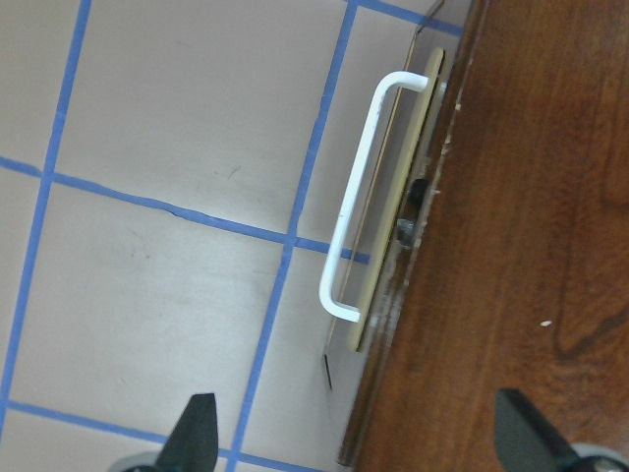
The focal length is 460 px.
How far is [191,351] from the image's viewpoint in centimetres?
48.0

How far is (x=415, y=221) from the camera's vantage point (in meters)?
0.256

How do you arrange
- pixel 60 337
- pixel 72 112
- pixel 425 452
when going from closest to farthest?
pixel 425 452, pixel 72 112, pixel 60 337

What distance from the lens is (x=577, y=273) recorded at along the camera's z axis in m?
0.262

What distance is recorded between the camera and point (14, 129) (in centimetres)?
43.1

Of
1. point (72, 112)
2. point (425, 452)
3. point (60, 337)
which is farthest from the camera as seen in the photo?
point (60, 337)

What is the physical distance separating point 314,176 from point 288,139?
44mm

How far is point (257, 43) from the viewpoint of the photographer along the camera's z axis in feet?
1.417

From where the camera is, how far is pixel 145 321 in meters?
0.472

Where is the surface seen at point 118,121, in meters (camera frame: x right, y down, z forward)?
(-0.194, -0.108, 0.436)

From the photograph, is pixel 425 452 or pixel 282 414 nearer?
pixel 425 452

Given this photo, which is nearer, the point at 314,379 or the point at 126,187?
the point at 126,187

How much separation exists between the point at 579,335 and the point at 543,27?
6.82 inches

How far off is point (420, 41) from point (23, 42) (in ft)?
1.179

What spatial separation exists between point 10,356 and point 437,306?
0.447 metres

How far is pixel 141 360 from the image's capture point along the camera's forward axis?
47.9 cm

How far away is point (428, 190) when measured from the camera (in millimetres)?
250

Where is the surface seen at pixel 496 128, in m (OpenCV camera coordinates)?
(0.094, -0.058, 0.247)

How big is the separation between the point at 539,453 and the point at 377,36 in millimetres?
407

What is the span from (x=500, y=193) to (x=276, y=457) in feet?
1.307

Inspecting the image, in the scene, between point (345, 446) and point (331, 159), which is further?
point (331, 159)

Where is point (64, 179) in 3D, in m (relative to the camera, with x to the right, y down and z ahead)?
(-0.249, -0.054, 0.442)

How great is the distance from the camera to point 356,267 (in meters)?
0.440
